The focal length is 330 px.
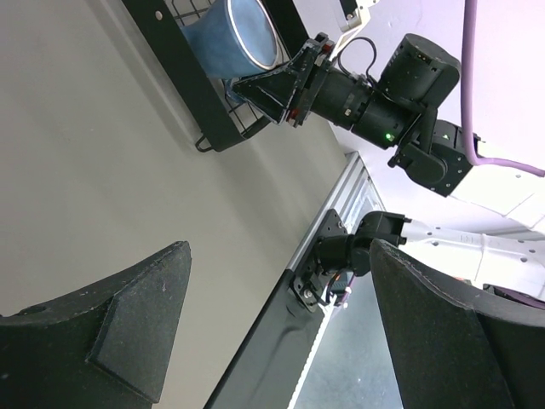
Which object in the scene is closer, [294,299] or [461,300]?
[461,300]

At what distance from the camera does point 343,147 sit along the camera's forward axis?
2.613 ft

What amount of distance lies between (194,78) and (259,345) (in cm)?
34.0

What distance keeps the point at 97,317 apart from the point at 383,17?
68.3cm

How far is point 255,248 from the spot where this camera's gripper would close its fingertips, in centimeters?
32.4

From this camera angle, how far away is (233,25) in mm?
344

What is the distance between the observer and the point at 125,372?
0.089 meters

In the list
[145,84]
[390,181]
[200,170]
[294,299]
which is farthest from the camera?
[390,181]

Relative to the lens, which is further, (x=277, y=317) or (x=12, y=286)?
(x=277, y=317)

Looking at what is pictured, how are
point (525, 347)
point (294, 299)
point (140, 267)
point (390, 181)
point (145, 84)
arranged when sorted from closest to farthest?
point (525, 347)
point (140, 267)
point (145, 84)
point (294, 299)
point (390, 181)

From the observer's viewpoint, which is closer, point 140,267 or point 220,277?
point 140,267

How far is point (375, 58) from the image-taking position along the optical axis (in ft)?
2.092

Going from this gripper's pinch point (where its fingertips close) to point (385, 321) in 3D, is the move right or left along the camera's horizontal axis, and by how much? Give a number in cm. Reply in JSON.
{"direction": "right", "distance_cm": 4.1}

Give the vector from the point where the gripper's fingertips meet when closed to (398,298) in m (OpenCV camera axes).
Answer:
(0.041, 0.013, -0.037)

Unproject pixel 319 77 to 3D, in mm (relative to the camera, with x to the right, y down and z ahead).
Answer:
(45, -133, 348)

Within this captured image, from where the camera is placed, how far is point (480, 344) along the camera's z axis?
66 mm

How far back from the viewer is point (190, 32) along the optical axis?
39.3 centimetres

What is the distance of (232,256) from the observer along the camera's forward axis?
43.3 cm

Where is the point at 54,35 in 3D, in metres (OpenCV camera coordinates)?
(-0.209, -0.159, 0.309)

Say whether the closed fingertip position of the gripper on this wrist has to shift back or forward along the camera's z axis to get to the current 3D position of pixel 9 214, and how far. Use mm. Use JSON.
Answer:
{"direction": "forward", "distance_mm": 110}

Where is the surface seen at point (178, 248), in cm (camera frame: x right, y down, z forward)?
(-4.0, 1.7, 13.4)

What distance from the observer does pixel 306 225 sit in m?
0.578

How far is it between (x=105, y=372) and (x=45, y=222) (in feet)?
0.826

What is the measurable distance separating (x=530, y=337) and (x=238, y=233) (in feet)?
1.336

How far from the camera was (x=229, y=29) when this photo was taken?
34.7 centimetres

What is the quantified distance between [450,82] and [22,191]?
1.274 feet

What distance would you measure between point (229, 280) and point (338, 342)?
27.5 cm
